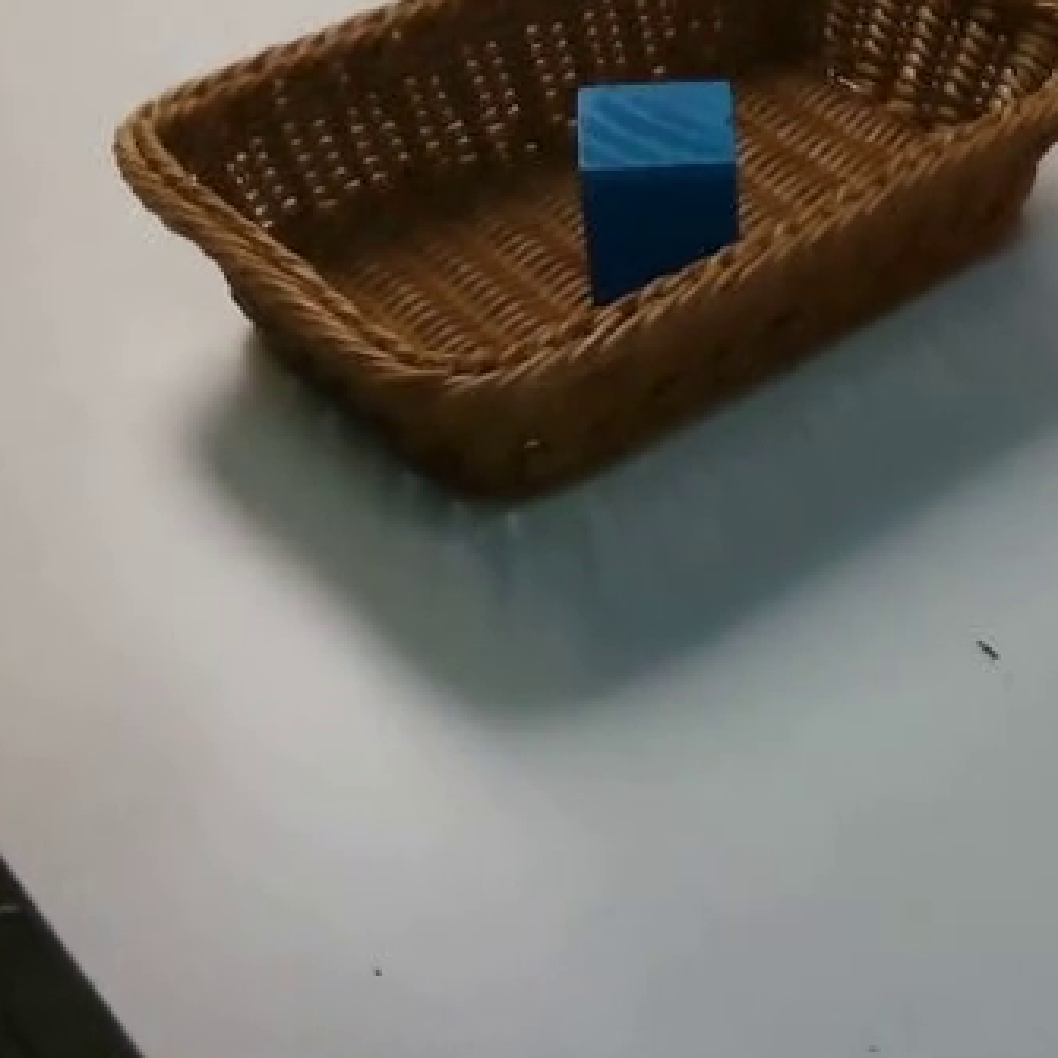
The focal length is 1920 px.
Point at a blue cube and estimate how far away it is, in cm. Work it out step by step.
Pixel: (658, 181)
Opposite edges: (581, 193), (738, 186)
Size in pixels = √((738 − 581)² + (193 − 186)²) = 157 px
True size ≈ 4.9 cm
Depth = focal length × true size ÷ size in pixels = 1920 × 4.9 ÷ 157 = 59.9 cm
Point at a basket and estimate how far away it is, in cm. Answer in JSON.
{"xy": [453, 418], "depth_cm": 53.8}
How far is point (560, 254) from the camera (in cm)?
66.6
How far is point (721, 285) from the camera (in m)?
0.56
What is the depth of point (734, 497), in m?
0.59
